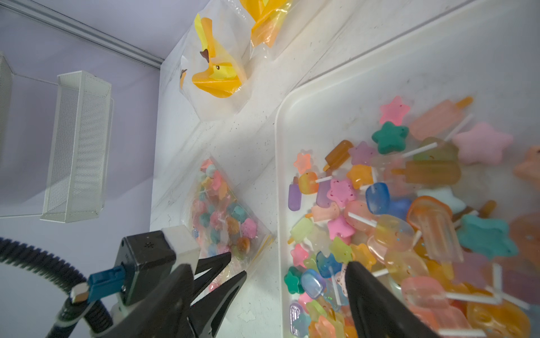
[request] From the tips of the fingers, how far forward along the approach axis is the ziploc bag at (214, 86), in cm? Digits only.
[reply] 24.4
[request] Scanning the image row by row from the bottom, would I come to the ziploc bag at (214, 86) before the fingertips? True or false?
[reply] False.
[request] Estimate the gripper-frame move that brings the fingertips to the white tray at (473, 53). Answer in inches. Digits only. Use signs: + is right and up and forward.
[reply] [5.3, 3.7, 3.1]
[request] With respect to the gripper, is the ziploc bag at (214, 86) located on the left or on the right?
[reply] left
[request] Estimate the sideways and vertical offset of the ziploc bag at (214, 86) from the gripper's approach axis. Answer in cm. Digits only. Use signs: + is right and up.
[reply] [-8.1, 5.9]
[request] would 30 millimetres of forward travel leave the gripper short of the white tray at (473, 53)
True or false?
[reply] True.
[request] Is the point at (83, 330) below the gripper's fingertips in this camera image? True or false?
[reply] True.
